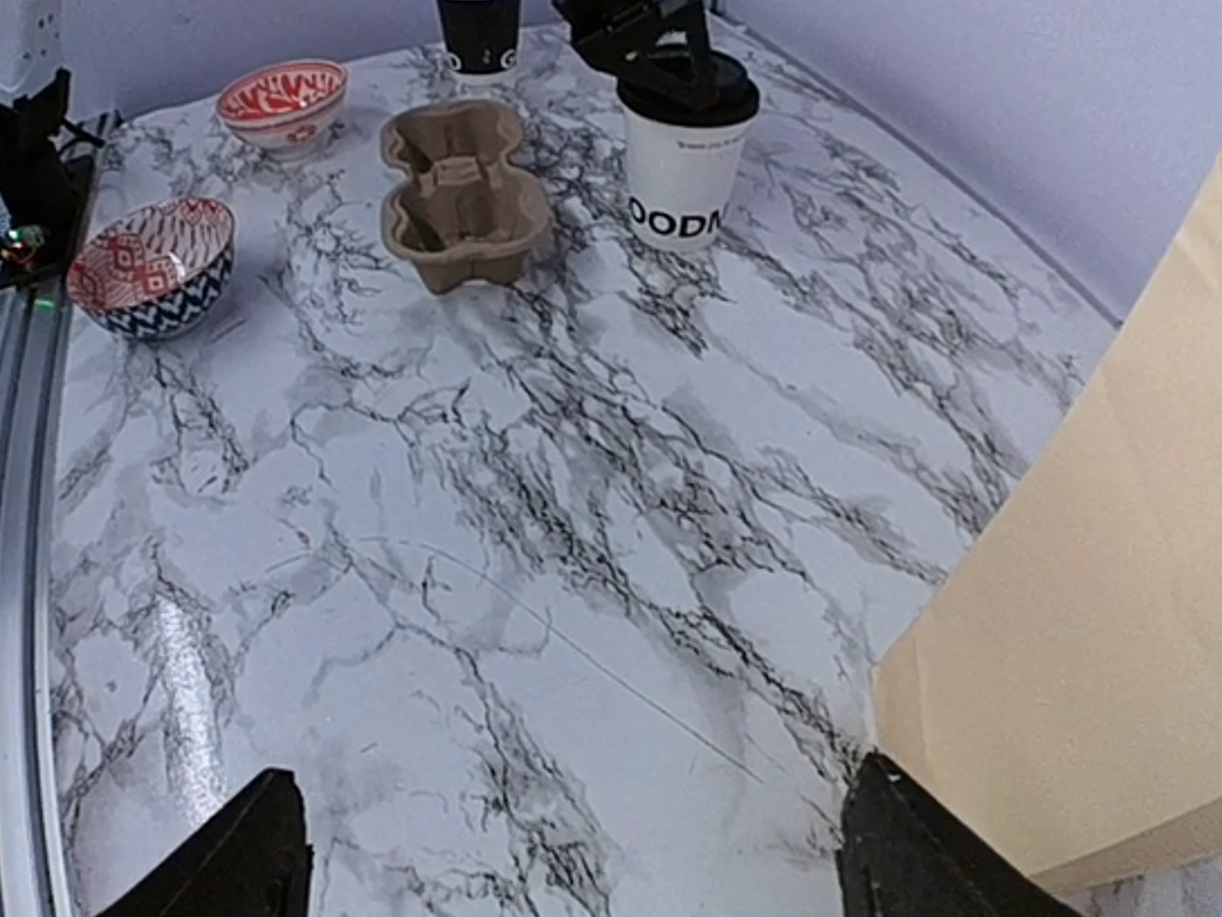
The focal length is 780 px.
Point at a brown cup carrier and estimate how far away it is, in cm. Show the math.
Pixel: (468, 214)
Edge pixels: (384, 206), (540, 184)
Span in pixels = √((540 − 384)² + (206 − 184)²) = 158 px
Physical span ≈ 10.2 cm
Distance from the camera = focal length × physical span / span in pixels = 780 × 10.2 / 158 = 50.4 cm
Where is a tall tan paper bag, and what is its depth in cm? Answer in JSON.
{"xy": [1092, 695], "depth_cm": 15.0}
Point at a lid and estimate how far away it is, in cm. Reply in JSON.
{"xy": [737, 100], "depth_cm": 42.5}
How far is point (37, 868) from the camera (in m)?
0.244
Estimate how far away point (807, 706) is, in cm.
30.4
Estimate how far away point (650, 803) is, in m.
0.279
